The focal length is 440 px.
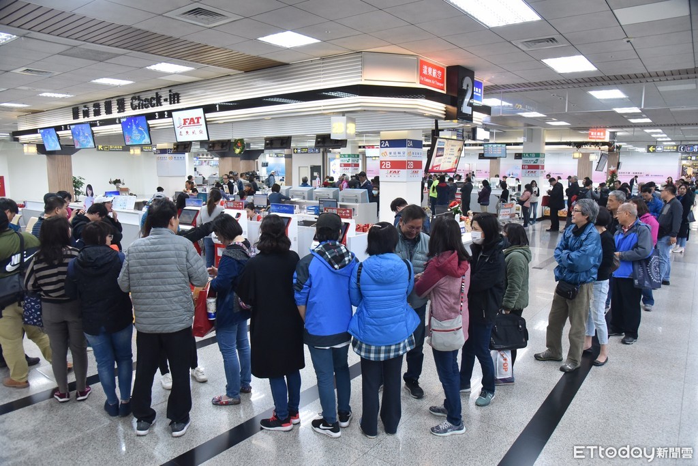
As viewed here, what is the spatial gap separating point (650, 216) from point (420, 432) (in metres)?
3.94

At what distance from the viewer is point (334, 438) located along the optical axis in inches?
118

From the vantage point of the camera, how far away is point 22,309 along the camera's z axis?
3.64 m

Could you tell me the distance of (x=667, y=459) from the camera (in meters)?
2.84

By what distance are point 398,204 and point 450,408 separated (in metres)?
2.78

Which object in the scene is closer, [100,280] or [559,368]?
[100,280]

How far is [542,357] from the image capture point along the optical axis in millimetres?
4230

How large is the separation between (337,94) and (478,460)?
19.7 ft

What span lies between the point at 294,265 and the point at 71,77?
8.71 meters

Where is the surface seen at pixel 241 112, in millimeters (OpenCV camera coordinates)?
(-2177, -2433, 9008)

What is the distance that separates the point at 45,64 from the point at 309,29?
5.22 m

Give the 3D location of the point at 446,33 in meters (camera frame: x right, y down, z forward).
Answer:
(1.31, -2.67, 5.93)

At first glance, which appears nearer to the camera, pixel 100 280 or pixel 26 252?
pixel 100 280

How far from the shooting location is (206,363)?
13.7 feet

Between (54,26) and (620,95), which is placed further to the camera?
(620,95)

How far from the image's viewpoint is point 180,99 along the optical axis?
1020cm

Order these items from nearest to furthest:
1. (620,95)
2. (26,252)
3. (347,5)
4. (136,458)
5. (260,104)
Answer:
1. (136,458)
2. (26,252)
3. (347,5)
4. (260,104)
5. (620,95)

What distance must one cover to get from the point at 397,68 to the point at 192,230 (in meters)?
4.52

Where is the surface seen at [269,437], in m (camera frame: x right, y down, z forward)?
(-0.54, 1.39, 3.03)

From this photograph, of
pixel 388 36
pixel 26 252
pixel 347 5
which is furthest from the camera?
pixel 388 36

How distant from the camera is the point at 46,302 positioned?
326 centimetres

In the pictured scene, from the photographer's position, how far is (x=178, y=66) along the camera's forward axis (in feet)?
27.0

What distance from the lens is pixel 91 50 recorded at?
702 centimetres
